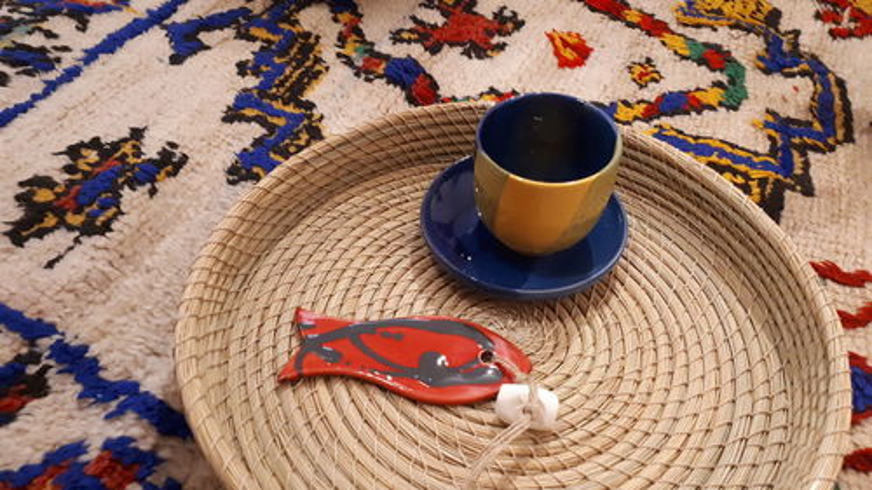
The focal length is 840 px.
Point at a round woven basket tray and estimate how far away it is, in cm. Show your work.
Location: (606, 349)
Endpoints: (182, 307), (846, 365)
Apparent span = √((846 − 182)² + (365 − 307)²) = 667 px
Real span ≈ 35.9 cm
Distance from the camera = focal length × real span ÷ apparent span = 840 × 35.9 ÷ 667 = 45.2 cm
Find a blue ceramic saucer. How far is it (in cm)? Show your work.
Location: (504, 262)
Endpoints: (421, 222), (609, 269)
Apparent span = √((609 − 421)² + (269 − 222)²) = 194 px
Real span ≈ 11.1 cm
Distance from the camera = focal length × real span ÷ apparent span = 840 × 11.1 ÷ 194 = 48.1 cm
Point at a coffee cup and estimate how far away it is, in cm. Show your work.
Location: (545, 171)
Endpoints: (518, 251), (567, 96)
Apparent span = √((567 − 518)² + (251 − 96)²) = 163 px
Real span ≈ 9.1 cm
Distance from the camera = focal length × real span ÷ apparent span = 840 × 9.1 ÷ 163 = 46.9 cm
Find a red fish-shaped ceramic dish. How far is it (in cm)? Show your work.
Location: (407, 356)
Endpoints: (300, 346), (531, 367)
Apparent span = √((531 − 300)² + (367 − 346)²) = 232 px
Real span ≈ 12.0 cm
Distance from the camera = focal length × real span ÷ apparent span = 840 × 12.0 ÷ 232 = 43.4 cm
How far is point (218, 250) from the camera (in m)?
0.46
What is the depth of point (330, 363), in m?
0.43
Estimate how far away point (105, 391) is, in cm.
51.9
